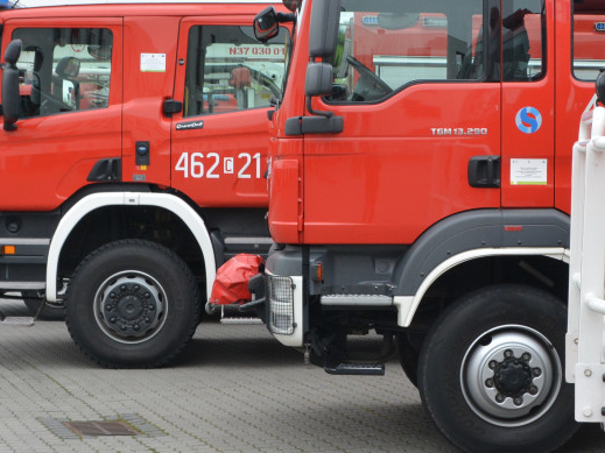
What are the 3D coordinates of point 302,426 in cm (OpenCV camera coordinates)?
(1, 123, 890)

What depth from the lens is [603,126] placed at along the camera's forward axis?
466 centimetres

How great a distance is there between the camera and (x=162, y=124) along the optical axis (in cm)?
1142

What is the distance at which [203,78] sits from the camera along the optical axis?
11595mm

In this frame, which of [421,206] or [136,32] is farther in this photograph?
[136,32]

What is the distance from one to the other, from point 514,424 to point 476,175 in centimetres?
135

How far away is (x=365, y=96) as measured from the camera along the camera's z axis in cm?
779

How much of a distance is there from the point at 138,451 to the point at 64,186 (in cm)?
391

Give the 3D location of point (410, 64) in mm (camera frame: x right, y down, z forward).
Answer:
(590, -886, 7752)

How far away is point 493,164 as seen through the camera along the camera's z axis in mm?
7573

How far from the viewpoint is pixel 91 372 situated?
1151 centimetres

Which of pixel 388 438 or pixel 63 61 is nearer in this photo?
pixel 388 438

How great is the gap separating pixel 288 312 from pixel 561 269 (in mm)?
1545

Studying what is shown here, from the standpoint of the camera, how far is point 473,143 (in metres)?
7.60

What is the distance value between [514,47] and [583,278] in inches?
127

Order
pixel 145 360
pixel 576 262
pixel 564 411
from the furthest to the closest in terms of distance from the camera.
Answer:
pixel 145 360
pixel 564 411
pixel 576 262

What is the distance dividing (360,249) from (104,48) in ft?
15.1

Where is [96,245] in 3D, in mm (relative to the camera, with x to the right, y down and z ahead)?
(-1639, 145, 11811)

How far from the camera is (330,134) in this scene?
306 inches

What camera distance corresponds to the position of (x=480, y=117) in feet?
25.0

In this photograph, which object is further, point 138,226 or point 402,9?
point 138,226

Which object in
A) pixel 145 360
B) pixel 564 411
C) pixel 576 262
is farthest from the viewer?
pixel 145 360

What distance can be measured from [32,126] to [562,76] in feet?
17.7
